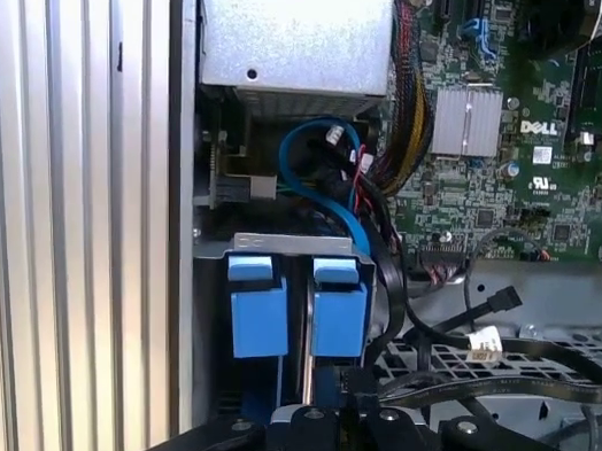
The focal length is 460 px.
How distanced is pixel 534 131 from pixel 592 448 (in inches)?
7.79

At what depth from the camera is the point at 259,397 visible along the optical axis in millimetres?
271

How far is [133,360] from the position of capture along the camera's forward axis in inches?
13.00

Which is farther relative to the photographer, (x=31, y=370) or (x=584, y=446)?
(x=31, y=370)

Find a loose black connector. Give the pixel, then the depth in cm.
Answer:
(500,300), 29.0 cm

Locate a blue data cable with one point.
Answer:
(361, 235)

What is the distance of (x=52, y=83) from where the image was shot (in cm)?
30.2

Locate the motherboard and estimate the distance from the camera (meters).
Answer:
(512, 138), 0.303 meters

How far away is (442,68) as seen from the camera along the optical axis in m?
0.295

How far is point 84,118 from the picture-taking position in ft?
1.007

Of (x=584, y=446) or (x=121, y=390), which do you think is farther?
(x=121, y=390)

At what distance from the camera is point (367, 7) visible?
5.92 inches

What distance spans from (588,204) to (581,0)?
5.71 inches

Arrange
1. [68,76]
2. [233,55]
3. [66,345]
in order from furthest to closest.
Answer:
[66,345] > [68,76] > [233,55]

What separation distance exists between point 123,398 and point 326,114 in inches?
10.38

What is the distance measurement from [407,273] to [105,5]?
0.268 meters

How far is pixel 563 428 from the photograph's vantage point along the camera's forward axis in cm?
23.6

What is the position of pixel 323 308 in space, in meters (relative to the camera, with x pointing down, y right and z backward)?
(0.032, 0.009, -0.173)

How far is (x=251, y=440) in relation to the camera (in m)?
0.105

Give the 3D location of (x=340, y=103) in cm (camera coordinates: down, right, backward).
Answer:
(-4.6, 1.5, -17.2)
